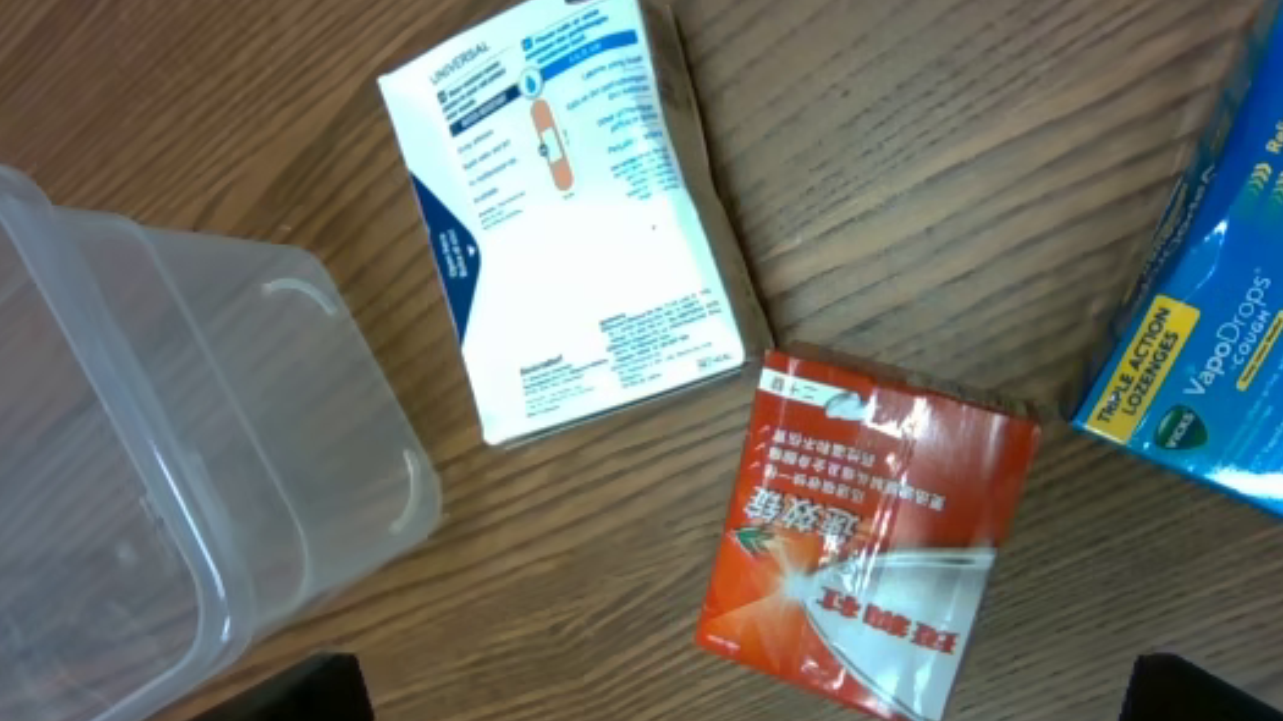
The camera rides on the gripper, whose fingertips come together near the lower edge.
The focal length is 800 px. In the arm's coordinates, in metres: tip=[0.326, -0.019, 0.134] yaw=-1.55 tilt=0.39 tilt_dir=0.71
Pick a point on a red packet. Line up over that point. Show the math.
Red packet: at (883, 468)
Where the gripper would land: (846, 486)
Gap right in the image: about 0.009 m
Gap up in the image: about 0.005 m
Image right, in the arm's axes = (cos(yaw), sin(yaw)) = (cos(-1.55), sin(-1.55)) = (0.021, -1.000)
Image up, in the arm's axes = (-sin(yaw), cos(yaw)) = (1.000, 0.021)
Move = gap right * image right + gap up * image up = 0.009 * (0.021, -1.000) + 0.005 * (1.000, 0.021) = (0.005, -0.009) m
New position = tip + move = (0.326, -0.019) + (0.005, -0.009) = (0.331, -0.028) m
Length of the move = sqrt(0.005^2 + (-0.009)^2) = 0.010 m
Already lined up (within 0.02 m)? 0.010 < 0.02, so yes
